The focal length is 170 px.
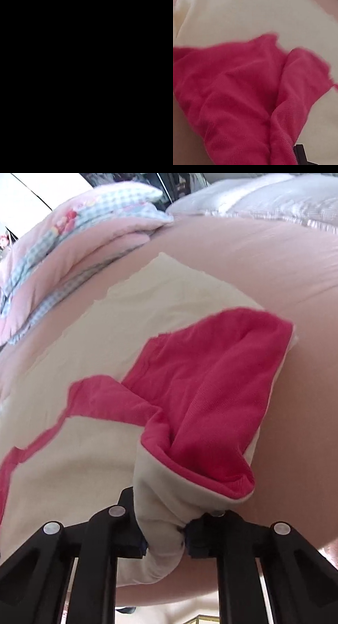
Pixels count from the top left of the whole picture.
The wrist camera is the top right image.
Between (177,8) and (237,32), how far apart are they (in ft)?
0.252

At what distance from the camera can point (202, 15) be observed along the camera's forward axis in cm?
17.9

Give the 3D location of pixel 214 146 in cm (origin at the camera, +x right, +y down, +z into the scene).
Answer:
(-2.3, 3.3, 8.5)

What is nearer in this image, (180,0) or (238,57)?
(238,57)

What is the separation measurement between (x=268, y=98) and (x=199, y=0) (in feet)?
0.508

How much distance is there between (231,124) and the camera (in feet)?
0.295

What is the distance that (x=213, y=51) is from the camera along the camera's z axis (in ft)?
0.431

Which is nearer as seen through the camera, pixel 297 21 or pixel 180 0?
pixel 180 0

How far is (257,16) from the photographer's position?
225 mm

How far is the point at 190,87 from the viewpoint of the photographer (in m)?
0.117

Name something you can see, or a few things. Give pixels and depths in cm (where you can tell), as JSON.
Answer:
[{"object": "cream garment", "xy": [268, 11], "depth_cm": 24.7}, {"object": "red panel", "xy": [233, 92]}]

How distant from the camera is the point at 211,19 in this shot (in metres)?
0.183

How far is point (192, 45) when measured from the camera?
15.2cm

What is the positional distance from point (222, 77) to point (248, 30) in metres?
0.106

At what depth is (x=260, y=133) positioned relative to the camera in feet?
0.301

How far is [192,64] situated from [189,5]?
93 millimetres

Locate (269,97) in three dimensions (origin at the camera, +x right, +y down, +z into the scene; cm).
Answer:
(1.0, 1.0, 11.8)

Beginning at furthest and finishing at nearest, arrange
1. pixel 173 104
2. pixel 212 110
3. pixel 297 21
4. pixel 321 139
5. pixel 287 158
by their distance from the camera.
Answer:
pixel 297 21, pixel 321 139, pixel 173 104, pixel 212 110, pixel 287 158
